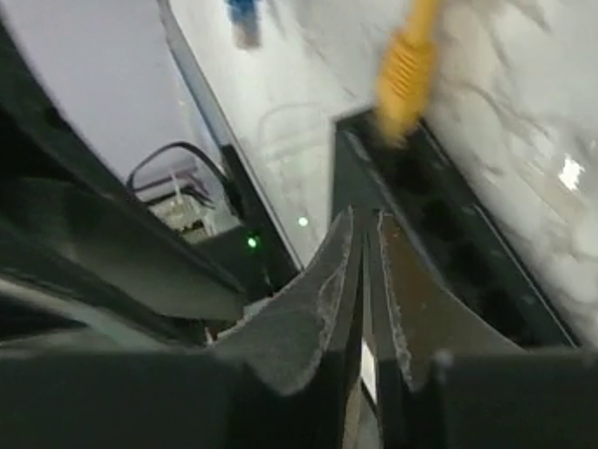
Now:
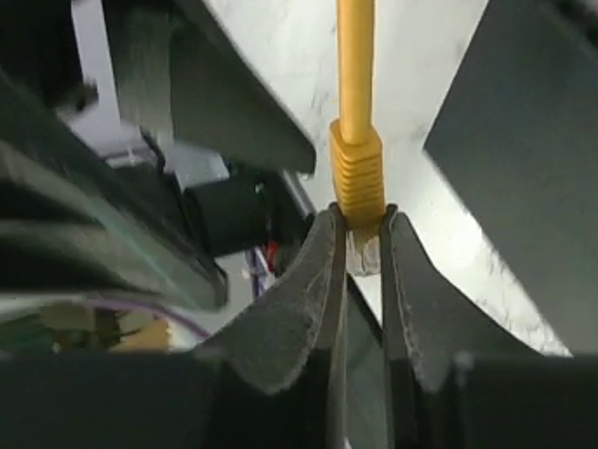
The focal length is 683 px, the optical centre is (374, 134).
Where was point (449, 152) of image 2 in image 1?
hidden
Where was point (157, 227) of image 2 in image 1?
moved
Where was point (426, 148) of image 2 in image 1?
hidden
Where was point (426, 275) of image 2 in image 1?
on the gripper
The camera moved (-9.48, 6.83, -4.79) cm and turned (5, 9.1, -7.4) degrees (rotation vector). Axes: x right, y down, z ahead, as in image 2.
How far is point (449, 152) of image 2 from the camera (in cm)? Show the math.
Same point in image 1: hidden, so can't triangulate
Depth by eye ~ 30.1 cm
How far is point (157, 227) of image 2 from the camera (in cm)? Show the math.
Same point in image 1: it moved, so can't triangulate
Depth by eye ~ 16.9 cm
